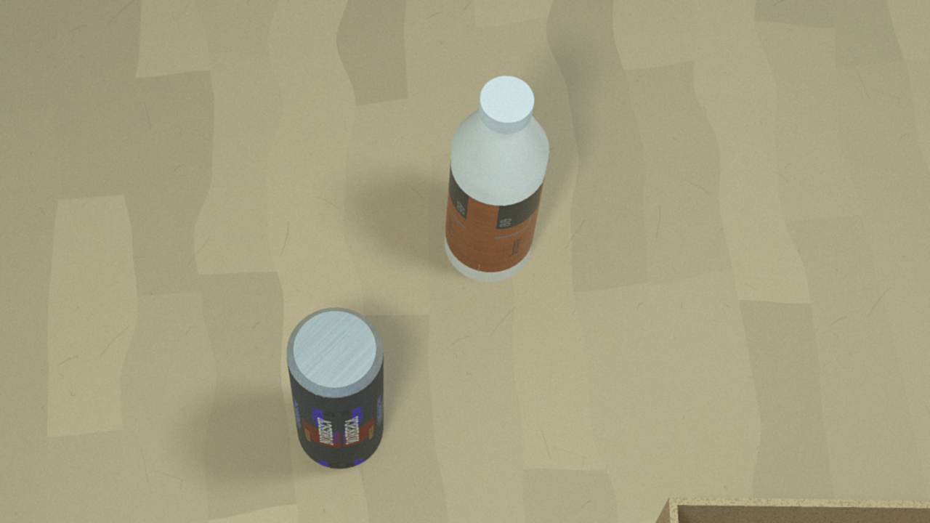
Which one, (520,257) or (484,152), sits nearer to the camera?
(484,152)

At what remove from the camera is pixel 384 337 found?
1040 millimetres

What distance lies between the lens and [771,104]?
1.13m

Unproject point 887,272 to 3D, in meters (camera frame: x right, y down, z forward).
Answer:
(0.278, 0.007, 1.076)

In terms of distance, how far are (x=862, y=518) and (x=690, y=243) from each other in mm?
222

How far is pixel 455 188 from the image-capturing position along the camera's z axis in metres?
0.97

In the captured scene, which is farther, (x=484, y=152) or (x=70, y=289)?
(x=70, y=289)

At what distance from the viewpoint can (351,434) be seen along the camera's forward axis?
0.94 m

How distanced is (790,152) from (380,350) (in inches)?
14.40

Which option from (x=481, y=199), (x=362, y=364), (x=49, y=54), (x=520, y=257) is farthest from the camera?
(x=49, y=54)

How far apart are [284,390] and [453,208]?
0.515 ft

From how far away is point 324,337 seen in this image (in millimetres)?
894

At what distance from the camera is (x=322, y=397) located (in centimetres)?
88.6

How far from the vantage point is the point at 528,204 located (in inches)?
38.38

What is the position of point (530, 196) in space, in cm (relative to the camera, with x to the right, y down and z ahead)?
(3.9, -3.8, 96.6)

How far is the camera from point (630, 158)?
110.4cm

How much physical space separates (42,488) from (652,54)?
1.648ft
